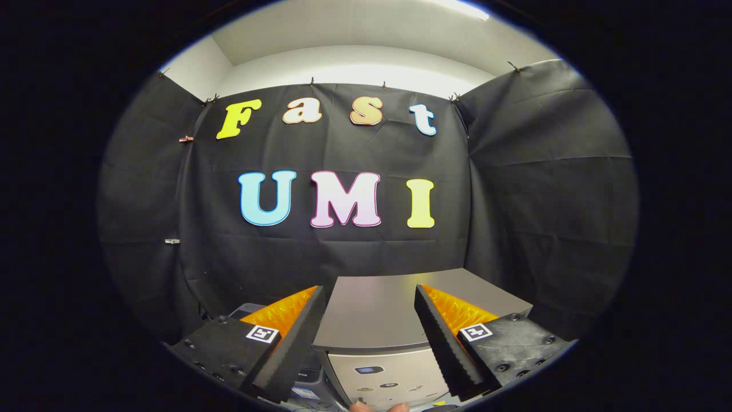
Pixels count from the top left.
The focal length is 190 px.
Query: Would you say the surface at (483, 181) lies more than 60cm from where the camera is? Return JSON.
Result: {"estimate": true}
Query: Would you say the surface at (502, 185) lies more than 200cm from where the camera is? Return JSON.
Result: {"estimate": false}
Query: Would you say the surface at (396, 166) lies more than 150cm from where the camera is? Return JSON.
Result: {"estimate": false}
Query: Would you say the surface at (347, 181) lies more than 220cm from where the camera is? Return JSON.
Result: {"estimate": false}
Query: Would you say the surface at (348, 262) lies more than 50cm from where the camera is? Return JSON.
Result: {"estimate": true}
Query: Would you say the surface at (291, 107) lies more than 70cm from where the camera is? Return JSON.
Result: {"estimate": true}
